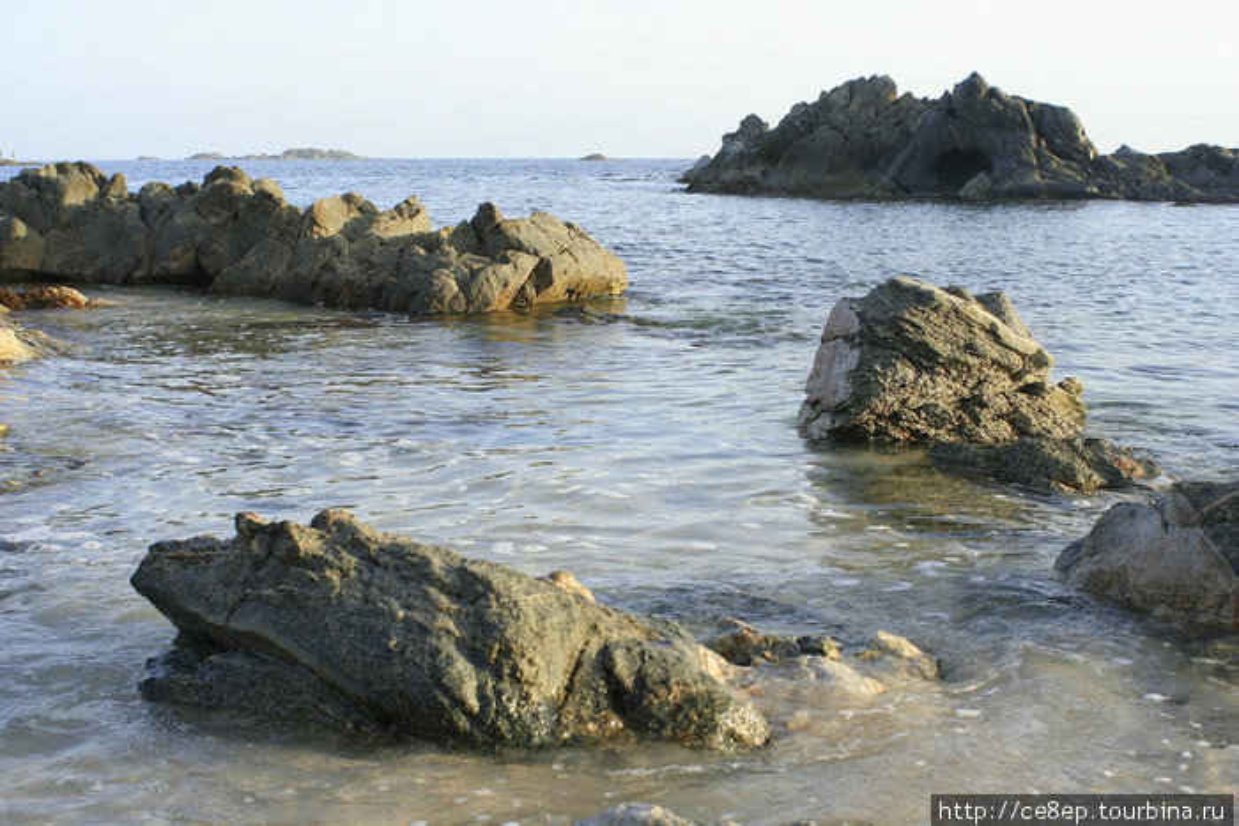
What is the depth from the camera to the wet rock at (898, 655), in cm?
431.6
